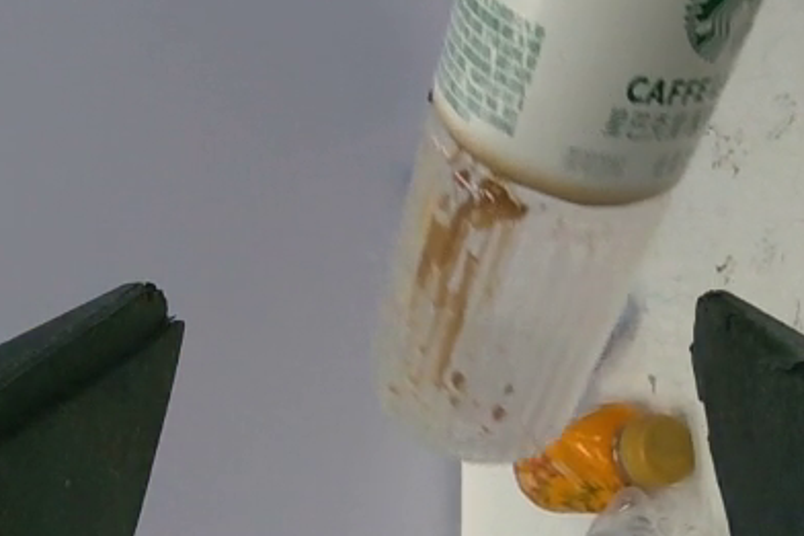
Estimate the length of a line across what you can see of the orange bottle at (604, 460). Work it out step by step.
Real size ≈ 4.5 cm
Edges: (588, 416), (616, 491)
Apparent size = sqrt((616 - 588)^2 + (491 - 416)^2) = 80 px
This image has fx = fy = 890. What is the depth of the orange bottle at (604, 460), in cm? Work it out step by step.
Depth = focal length * real size / apparent size = 890 * 4.5 / 80 = 50.1 cm
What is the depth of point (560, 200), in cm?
15.6
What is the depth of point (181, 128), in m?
0.731
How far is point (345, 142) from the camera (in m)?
0.788
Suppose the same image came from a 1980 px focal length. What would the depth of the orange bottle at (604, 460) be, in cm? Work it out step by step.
Depth = focal length * real size / apparent size = 1980 * 4.5 / 80 = 111.4 cm
